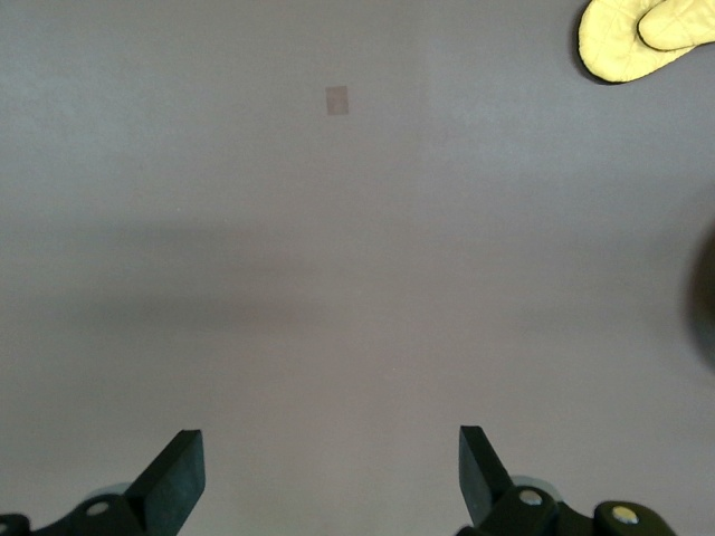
Operator: Could you estimate how far the mitt at (647,38) is from the camera in m? Roughly is fine.
Robot: 0.44
Operator: Work out how far pixel (51,268) is from the camera's viewpoint. Measure in m. Roughly is fine.
Robot: 0.52
Operator: distance from camera to pixel (107,504) in m? Roughly is fine.
Robot: 0.11
Operator: Which is further off, pixel (698,324) or pixel (82,79)?
Robot: pixel (698,324)
